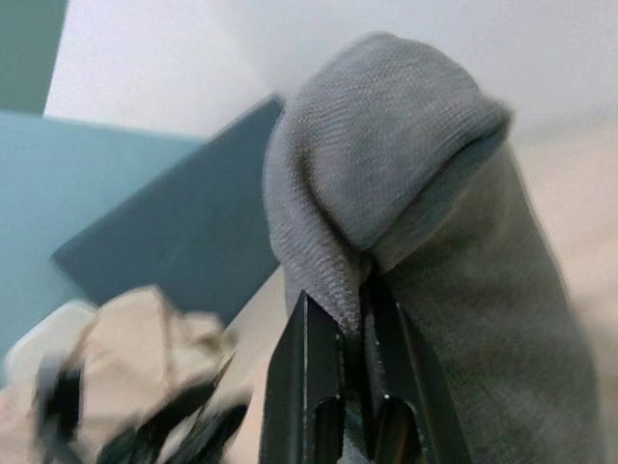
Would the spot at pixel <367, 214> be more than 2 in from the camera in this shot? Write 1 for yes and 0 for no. 1
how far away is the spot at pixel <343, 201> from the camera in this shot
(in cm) 8.5 cm or so.
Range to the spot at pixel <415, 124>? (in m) Roughly 0.079 m from the viewpoint.
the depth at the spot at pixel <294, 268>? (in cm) Approximately 8.6 cm.
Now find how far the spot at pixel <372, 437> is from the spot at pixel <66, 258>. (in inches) Somewhere around 41.2 in.
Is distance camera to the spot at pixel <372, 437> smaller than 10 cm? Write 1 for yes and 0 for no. 1
